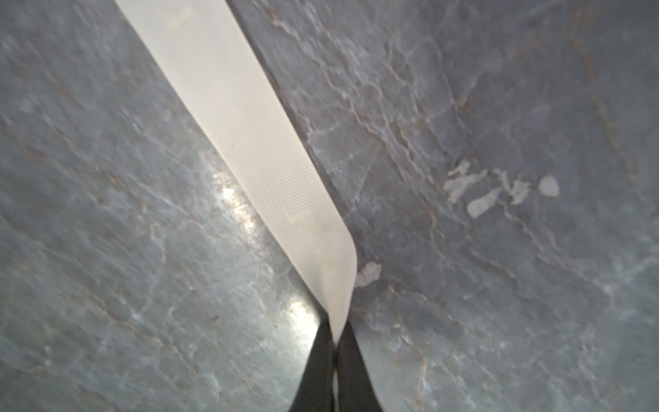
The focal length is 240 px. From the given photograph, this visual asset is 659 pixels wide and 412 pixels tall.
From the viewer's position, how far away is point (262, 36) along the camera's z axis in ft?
0.222

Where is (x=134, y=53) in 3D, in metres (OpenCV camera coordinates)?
(-0.057, -0.042, 0.070)

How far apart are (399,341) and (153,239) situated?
101 millimetres

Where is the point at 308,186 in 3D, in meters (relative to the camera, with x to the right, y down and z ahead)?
(-0.007, -0.006, 0.080)

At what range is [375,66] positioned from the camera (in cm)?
6.9

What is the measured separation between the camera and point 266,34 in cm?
6.7

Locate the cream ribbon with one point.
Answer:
(243, 112)

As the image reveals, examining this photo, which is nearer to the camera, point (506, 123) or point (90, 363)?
point (506, 123)

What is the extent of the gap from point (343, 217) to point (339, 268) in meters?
0.018

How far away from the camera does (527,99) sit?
2.79 inches

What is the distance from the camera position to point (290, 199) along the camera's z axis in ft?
0.268

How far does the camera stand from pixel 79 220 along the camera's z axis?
0.086 m

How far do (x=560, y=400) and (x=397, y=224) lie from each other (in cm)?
10.9

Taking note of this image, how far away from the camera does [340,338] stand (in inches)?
3.25

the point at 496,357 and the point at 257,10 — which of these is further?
the point at 496,357

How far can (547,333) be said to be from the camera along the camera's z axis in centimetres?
9.6

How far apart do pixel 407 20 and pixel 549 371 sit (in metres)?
0.138

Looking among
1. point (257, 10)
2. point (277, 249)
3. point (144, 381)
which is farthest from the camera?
point (144, 381)
